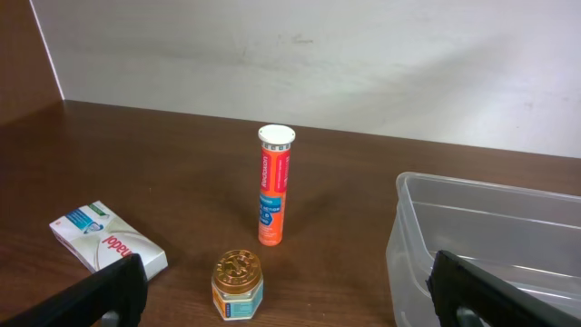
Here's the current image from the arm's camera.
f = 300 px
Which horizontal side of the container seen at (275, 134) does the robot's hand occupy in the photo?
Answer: right
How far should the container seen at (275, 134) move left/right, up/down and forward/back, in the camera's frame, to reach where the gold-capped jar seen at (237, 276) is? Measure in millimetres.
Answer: left 28 mm, down 118 mm, back 41 mm
